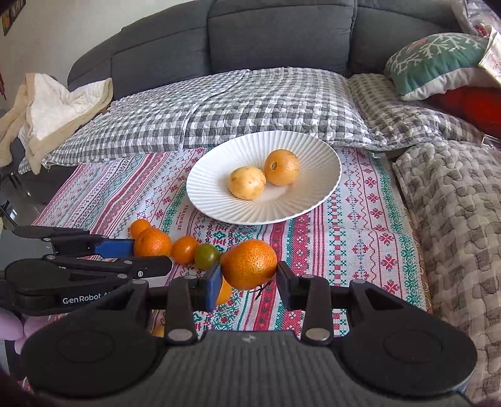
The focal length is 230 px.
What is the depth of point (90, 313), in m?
0.057
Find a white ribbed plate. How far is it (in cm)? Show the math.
Pixel: (279, 204)
Endpoints: (187, 191), (340, 165)
Apparent size = sqrt((340 - 187)^2 + (191 - 165)^2) = 155 px
Real size: about 20.6 cm
Depth = focal length * real size / apparent size = 230 * 20.6 / 155 = 30.6 cm
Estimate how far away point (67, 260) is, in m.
0.122
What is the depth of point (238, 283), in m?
0.132
